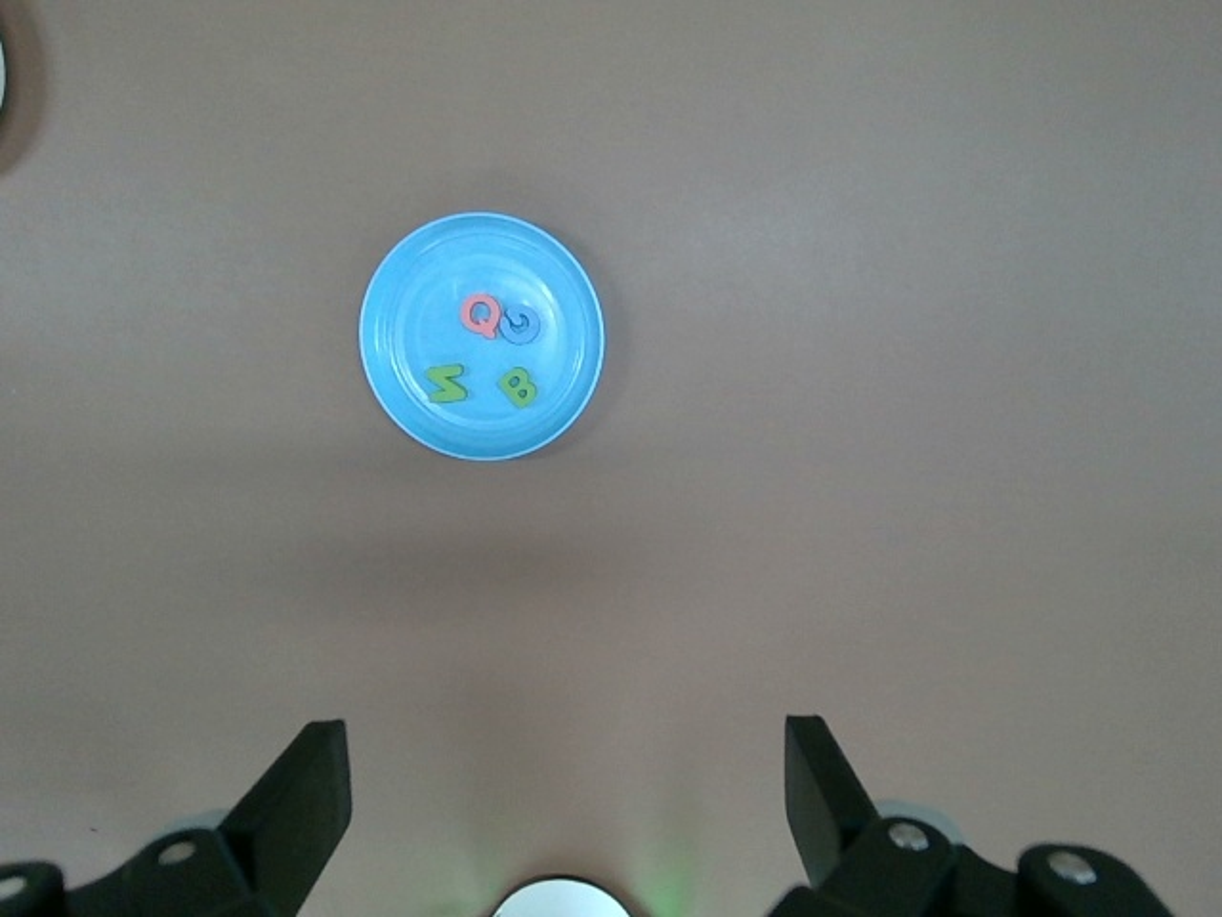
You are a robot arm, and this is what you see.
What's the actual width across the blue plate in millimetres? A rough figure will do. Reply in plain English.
To fit around the blue plate, the fingers should spread 198mm.
